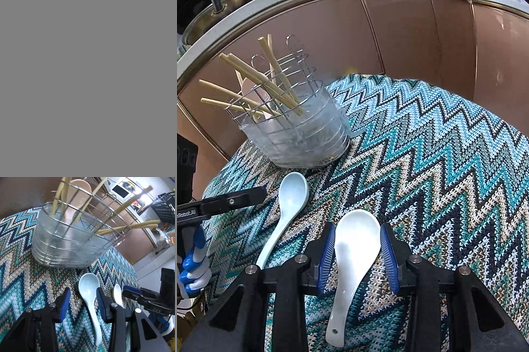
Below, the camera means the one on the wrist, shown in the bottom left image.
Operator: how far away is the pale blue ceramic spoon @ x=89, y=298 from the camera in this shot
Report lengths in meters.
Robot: 0.148 m.
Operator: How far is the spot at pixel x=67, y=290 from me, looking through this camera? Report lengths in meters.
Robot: 0.108 m.
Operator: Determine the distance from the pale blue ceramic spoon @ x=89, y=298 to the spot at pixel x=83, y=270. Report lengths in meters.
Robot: 0.067 m.
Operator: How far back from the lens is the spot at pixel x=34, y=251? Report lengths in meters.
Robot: 0.116 m.
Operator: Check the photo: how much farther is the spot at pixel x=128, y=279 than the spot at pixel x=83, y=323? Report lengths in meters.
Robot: 0.204 m.
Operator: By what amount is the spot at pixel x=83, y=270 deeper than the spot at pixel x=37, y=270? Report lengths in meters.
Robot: 0.069 m.
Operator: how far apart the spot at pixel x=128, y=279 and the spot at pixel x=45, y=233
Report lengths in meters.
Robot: 0.342 m.
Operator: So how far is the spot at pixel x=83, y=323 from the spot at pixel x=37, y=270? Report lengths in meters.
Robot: 0.123 m.
